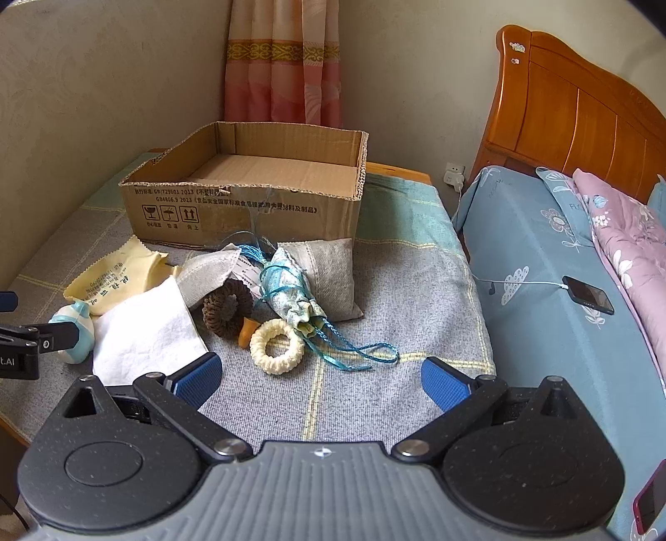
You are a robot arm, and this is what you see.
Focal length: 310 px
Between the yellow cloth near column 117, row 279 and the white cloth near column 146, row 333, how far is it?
Roughly 3.8 in
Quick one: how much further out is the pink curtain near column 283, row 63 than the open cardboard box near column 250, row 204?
Roughly 17.0 in
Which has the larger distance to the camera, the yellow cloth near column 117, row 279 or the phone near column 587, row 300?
The phone
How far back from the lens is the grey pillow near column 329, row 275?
Roughly 10.1 in
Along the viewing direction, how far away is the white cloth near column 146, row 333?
Roughly 8.4 in
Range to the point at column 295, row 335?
Roughly 9.3 in
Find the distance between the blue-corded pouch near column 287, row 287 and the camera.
Roughly 9.1 in
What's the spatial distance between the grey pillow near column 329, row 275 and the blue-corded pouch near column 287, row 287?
Roughly 1.7 in
